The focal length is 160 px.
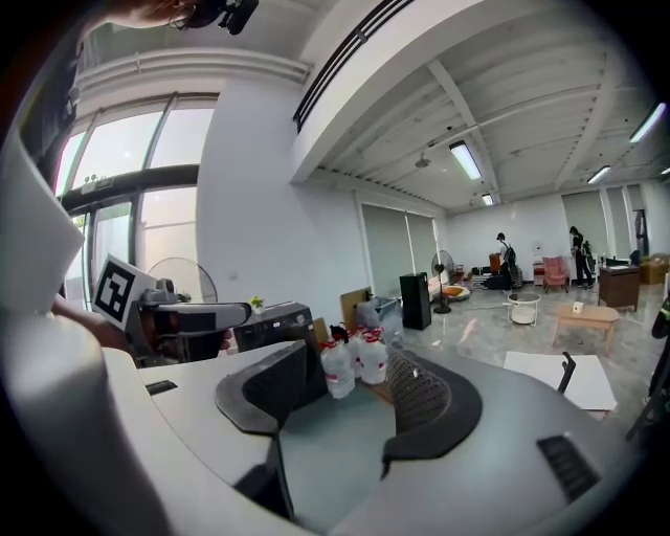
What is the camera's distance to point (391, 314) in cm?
218.1

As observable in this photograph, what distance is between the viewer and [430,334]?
2.505m

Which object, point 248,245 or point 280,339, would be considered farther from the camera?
point 248,245

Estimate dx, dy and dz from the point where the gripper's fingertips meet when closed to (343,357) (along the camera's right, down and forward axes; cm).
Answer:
(2.2, 71.6, 114.2)

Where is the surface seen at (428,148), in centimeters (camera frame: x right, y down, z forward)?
(111.6, -154.4, 160.6)

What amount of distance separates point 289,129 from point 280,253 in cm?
211.2

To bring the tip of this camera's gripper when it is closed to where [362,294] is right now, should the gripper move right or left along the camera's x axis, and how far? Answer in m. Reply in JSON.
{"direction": "right", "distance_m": 0.348}

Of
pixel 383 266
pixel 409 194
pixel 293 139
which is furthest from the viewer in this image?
pixel 409 194

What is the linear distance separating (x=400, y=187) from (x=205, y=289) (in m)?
3.866

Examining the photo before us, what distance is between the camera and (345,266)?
2.472m

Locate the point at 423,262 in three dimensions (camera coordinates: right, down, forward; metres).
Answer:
(2.357, -0.157, 4.301)

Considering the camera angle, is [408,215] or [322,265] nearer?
[322,265]

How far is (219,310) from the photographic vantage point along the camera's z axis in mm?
143

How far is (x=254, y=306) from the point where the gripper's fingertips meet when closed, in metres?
1.346

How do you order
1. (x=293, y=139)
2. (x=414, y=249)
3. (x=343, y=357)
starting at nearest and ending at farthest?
(x=343, y=357) < (x=293, y=139) < (x=414, y=249)

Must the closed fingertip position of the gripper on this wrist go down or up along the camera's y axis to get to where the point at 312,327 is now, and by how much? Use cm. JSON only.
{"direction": "down", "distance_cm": 43.6}

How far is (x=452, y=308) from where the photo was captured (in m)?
3.409

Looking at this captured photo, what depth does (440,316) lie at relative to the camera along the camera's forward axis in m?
3.129

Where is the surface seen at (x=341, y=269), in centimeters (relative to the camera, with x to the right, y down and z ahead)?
(-0.4, 3.0, 242.2)

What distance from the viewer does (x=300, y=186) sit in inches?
83.62

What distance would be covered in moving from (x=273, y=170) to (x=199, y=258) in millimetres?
1480

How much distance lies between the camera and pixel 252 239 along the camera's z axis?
5.645ft

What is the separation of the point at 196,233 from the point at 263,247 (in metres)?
0.777

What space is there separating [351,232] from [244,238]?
5.285 ft

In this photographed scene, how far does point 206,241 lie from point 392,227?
347.3cm

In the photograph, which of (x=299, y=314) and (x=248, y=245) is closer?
(x=299, y=314)

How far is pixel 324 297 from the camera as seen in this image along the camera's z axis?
2201 mm
